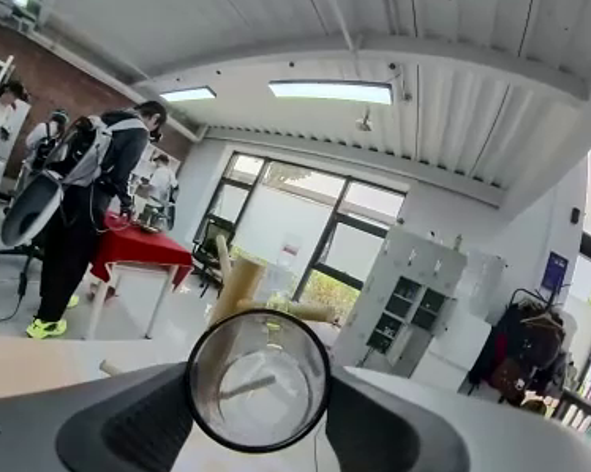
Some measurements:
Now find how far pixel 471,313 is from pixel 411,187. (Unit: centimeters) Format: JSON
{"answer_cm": 170.6}

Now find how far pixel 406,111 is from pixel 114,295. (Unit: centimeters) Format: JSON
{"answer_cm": 344.4}

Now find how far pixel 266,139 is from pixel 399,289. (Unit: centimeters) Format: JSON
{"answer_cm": 325.3}

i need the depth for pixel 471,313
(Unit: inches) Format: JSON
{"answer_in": 84.8}

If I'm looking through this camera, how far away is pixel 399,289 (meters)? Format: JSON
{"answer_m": 2.510}

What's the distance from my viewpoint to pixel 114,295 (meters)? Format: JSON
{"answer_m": 1.841}

